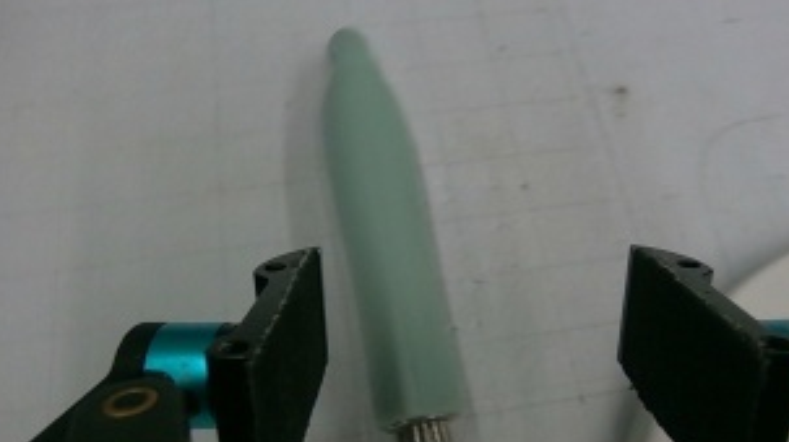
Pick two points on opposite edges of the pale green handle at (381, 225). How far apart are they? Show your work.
Real size: about 2.6 cm
Opposite edges: (344, 233), (428, 217)
Apparent size = sqrt((428 - 344)^2 + (233 - 217)^2) = 86 px
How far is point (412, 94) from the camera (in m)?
0.191
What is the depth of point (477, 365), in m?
0.160
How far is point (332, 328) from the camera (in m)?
0.162
